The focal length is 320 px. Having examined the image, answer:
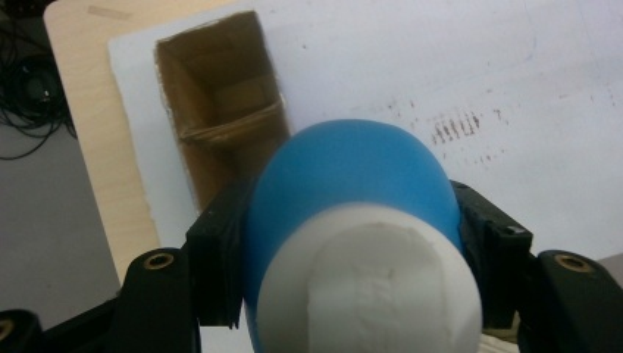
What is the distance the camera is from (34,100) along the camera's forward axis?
3.400 ft

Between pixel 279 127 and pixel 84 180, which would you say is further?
pixel 84 180

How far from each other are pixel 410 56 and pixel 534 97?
0.613 ft

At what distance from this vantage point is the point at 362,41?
455mm

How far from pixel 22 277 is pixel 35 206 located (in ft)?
0.794

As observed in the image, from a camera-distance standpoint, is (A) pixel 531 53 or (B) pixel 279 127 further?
(A) pixel 531 53

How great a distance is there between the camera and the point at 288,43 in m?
0.456

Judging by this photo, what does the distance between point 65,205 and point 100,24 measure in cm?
85.5

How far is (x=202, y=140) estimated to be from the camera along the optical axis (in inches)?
12.80

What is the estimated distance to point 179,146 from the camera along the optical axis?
28.9 cm

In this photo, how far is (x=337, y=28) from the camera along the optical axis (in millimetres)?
455

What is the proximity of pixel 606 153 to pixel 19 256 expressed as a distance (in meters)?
1.566

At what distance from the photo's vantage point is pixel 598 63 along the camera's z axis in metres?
0.453

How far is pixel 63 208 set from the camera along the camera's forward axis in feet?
3.502

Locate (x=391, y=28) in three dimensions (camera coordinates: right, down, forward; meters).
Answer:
(0.117, -0.212, 0.455)

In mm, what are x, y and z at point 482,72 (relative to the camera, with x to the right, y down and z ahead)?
(247, -148, 453)

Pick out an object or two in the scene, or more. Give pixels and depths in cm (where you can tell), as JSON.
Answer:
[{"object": "white cap", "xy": [368, 287]}, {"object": "carton", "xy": [221, 111], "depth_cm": 44.7}]

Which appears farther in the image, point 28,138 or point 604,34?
point 28,138
